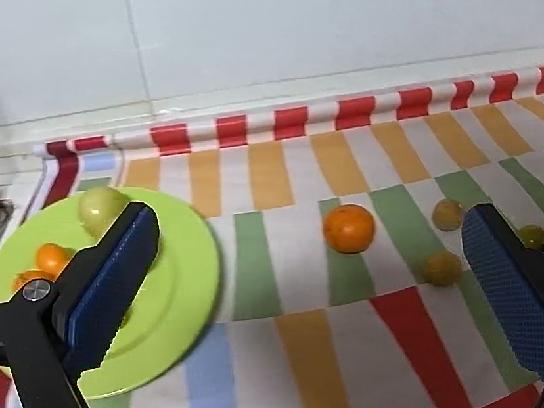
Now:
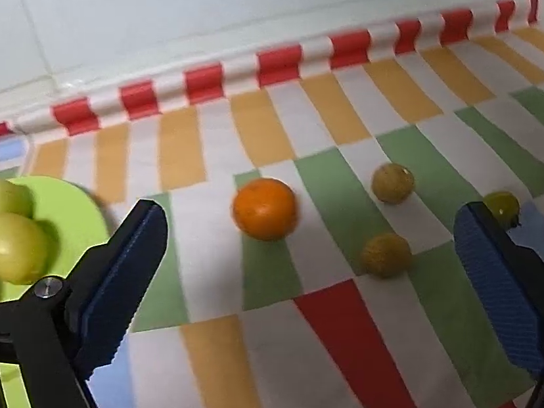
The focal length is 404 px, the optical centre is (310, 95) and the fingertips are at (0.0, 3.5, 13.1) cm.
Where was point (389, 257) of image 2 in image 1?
[444, 271]
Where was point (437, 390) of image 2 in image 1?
[477, 372]
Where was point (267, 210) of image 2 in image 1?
[352, 229]
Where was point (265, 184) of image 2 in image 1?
[350, 208]
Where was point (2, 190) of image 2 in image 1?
[109, 197]
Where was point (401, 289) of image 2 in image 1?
[453, 295]
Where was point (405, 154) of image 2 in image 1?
[457, 193]
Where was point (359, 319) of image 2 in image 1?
[419, 316]
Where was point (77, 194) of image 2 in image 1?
[182, 207]
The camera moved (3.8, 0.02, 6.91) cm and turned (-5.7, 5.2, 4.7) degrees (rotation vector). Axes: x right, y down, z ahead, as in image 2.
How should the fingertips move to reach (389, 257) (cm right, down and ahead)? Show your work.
In image 1: (444, 271)
Lens distortion: too large to triangulate
Depth by eye ~ 21.3 cm
Right of the camera ~ 4.5 cm
Down from the camera ~ 9.2 cm
Offset = (right, down, depth) - fingertips = (4.5, 9.2, 21.3) - (0.0, 3.5, 13.1) = (4.5, 5.7, 8.2) cm
Between the fingers? no
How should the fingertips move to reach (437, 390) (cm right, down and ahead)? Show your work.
In image 1: (477, 372)
Lens distortion: noticeable, but triangulation still works here
Without the rotation = (477, 372) rotated by (5.7, -5.2, -4.7) degrees = (446, 297)
Disparity in y = 297 - 390 = -93 px
Pixels from centre = 297 - 95 = 202 px
Depth = (focal length * move down - pixels from centre * move ahead) / disparity = (404 * 0.02 - 202 * 6.91) / (-93) = (8.08 - 1395.82) / (-93) = -1387.74 / (-93) = 14.9 cm
Right of the camera ~ 6.1 cm
Down from the camera ~ 14.1 cm
Offset = (right, down, depth) - fingertips = (6.1, 14.1, 14.9) - (0.0, 3.5, 13.1) = (6.1, 10.6, 1.8) cm
Between the fingers? no
